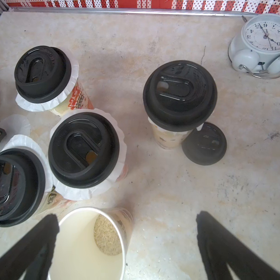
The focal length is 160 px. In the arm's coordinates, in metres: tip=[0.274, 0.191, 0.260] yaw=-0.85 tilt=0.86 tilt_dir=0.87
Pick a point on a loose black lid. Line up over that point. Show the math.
Loose black lid: at (204, 145)
Going straight down, the gripper lands at: (146, 212)
Error right in the image ≈ 0.126 m
Error up in the image ≈ 0.124 m
Image right, in the arm's axes = (cos(yaw), sin(yaw)) = (cos(-0.85), sin(-0.85)) = (0.660, -0.751)
Image up, in the arm's axes = (-sin(yaw), cos(yaw)) = (0.751, 0.660)
Move = error right × image right + error up × image up = 0.126 × (0.660, -0.751) + 0.124 × (0.751, 0.660) = (0.176, -0.013) m
Goal = tip + move = (0.274, 0.191) + (0.176, -0.013) = (0.450, 0.178) m
Length of the move = √(0.176² + (-0.013)²) = 0.176 m
Lined up to begin with (within 0.02 m)? 0.176 ≥ 0.02, so no
